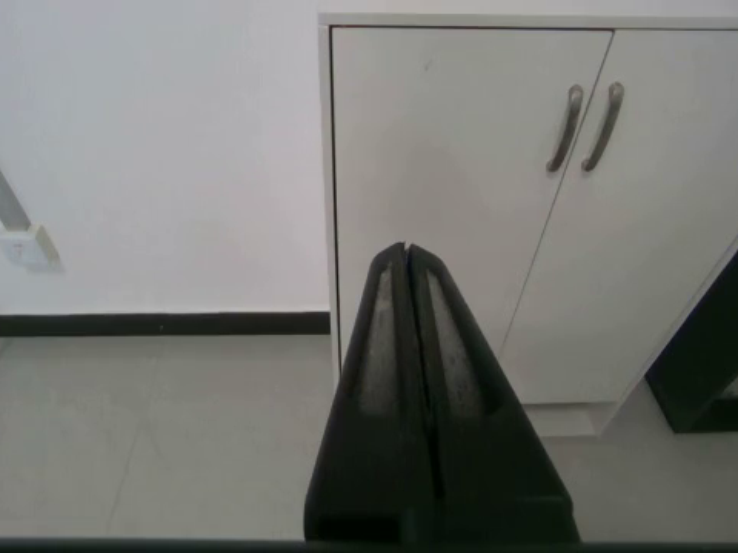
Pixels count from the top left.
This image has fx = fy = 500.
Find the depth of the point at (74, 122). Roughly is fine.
77 cm

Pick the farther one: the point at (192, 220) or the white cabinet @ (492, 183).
the point at (192, 220)

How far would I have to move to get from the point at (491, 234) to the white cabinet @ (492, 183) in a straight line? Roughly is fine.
7 cm

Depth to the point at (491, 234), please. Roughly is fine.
59 cm

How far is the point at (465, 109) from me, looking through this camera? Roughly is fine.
47 cm

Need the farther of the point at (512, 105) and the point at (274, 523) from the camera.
the point at (274, 523)

